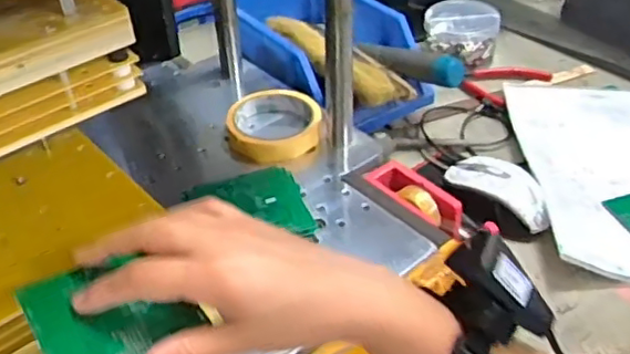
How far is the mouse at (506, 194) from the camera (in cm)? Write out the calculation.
Opposite edges: (449, 166), (549, 228)
Actual size ≈ 11.6 cm
Size in pixels = sqrt((549 - 449)^2 + (228 - 166)^2) = 118 px
Focal length ≈ 680 px
Depth = focal length * actual size / size in pixels = 680 * 11.6 / 118 = 66.8 cm
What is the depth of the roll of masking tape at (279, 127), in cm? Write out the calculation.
Opposite edges: (225, 126), (321, 126)
Actual size ≈ 9.2 cm
Size in pixels = 321 - 225 = 96 px
Depth = focal length * actual size / size in pixels = 680 * 9.2 / 96 = 65.2 cm
